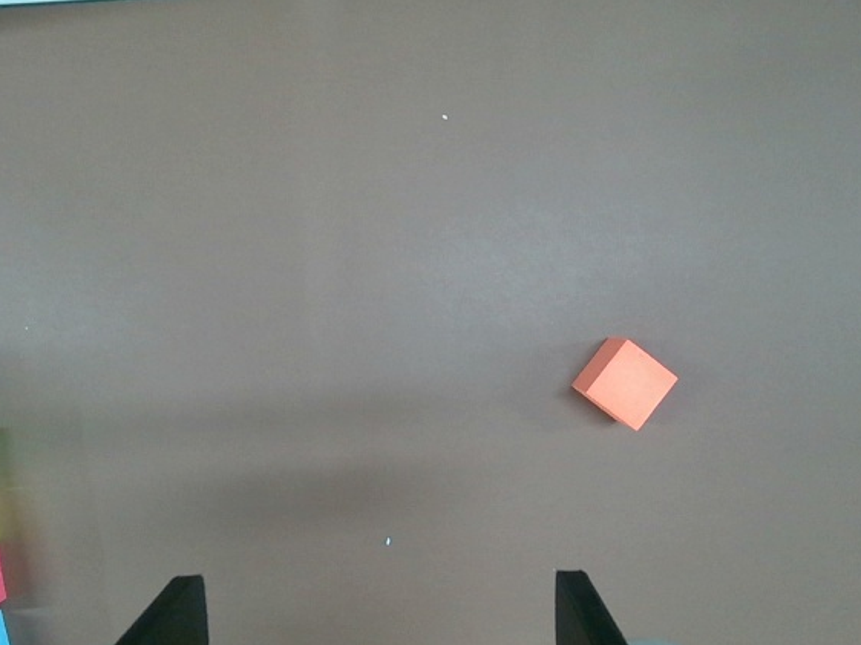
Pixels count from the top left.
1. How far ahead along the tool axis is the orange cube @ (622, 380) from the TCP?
36.9 centimeters
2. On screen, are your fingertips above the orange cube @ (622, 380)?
no
